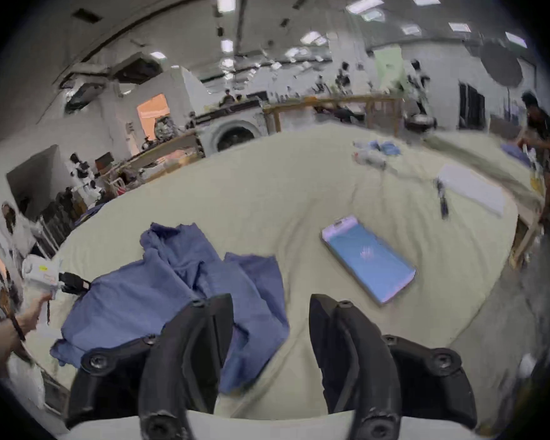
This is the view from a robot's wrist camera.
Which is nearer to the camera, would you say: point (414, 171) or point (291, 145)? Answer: Point (414, 171).
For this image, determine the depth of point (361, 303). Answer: 7.3 inches.
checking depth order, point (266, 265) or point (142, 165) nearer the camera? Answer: Point (266, 265).
